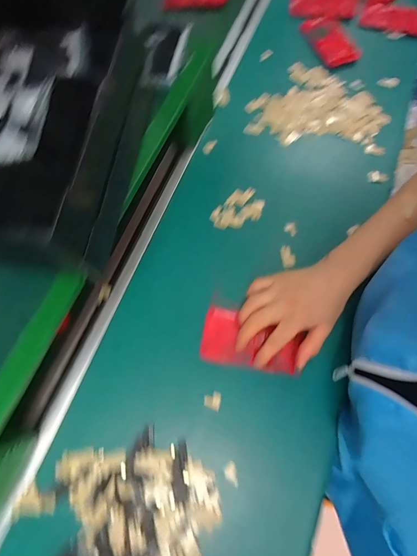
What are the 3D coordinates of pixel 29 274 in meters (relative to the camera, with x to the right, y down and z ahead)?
(-0.170, -0.005, 0.310)

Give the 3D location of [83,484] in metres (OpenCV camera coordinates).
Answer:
(-0.132, 0.218, 0.363)

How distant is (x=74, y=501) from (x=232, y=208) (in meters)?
0.388

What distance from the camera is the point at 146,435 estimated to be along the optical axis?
1.230 feet

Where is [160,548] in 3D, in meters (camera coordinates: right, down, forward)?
(-0.047, 0.270, 0.344)

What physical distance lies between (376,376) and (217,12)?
0.718 metres

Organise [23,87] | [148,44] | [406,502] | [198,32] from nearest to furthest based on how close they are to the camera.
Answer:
[406,502] → [23,87] → [148,44] → [198,32]

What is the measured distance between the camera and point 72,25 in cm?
30.8

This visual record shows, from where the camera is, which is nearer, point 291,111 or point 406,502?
point 406,502

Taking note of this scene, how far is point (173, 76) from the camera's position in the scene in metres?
0.380

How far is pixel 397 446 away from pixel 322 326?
0.124 metres

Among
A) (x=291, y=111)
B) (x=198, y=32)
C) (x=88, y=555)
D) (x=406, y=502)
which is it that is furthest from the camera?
(x=198, y=32)

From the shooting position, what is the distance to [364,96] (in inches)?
19.11

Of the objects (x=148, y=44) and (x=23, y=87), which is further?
(x=148, y=44)

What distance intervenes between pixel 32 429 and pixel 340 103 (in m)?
0.621

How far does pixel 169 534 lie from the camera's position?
1.144ft

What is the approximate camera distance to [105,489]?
361mm

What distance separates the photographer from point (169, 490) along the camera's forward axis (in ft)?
1.172

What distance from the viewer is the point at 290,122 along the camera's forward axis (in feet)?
1.568

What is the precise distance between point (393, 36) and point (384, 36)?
0.016m

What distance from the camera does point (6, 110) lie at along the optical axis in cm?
27.4

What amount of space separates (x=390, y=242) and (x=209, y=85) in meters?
0.331

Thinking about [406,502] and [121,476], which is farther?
[121,476]
